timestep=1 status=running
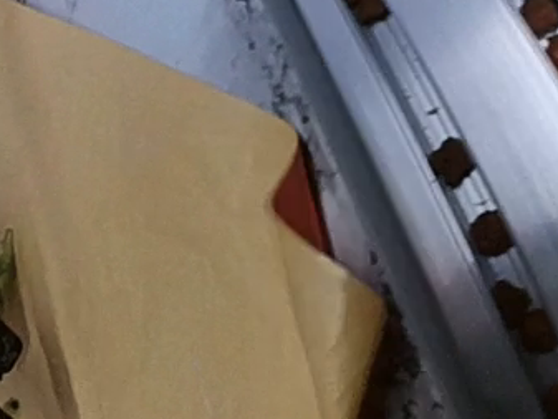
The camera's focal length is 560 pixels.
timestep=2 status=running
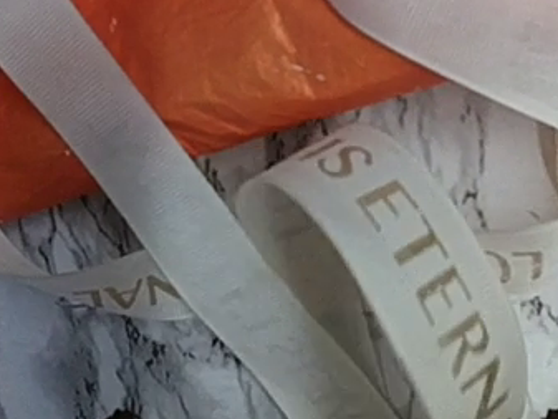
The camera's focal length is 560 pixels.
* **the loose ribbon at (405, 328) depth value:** 8.8cm
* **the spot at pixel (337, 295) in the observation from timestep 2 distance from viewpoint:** 12.8cm
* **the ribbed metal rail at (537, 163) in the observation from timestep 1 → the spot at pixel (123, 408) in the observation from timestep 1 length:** 12.3cm
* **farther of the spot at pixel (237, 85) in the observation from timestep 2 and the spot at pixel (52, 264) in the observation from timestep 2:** The spot at pixel (52, 264) in the observation from timestep 2
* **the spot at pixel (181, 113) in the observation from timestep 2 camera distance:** 11.2cm
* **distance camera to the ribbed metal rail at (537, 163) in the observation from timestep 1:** 8.7cm
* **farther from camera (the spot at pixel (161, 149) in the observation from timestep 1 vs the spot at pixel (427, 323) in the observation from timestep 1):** The spot at pixel (161, 149) in the observation from timestep 1
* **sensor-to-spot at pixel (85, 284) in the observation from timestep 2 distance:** 13.4cm
